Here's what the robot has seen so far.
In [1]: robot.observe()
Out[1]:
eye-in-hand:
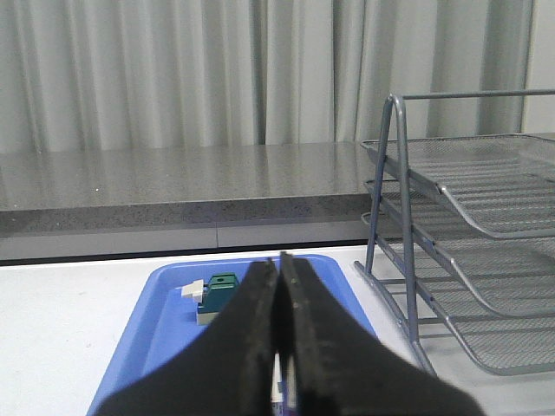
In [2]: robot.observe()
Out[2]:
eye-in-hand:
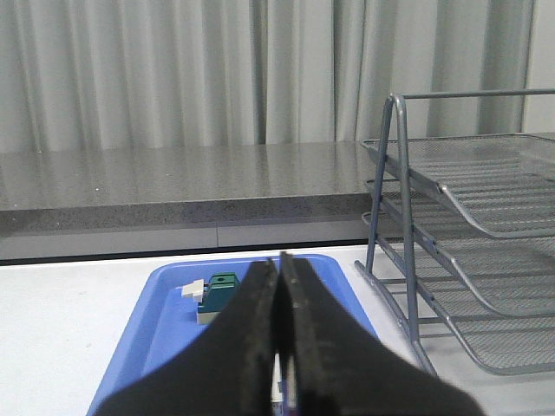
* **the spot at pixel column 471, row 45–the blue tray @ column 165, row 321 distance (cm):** 117.0
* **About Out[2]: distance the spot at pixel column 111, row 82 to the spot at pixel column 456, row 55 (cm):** 100.6
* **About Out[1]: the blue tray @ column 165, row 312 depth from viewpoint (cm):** 54.2
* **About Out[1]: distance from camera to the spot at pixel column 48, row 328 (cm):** 52.1
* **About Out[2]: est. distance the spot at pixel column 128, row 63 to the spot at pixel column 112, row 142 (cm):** 23.0
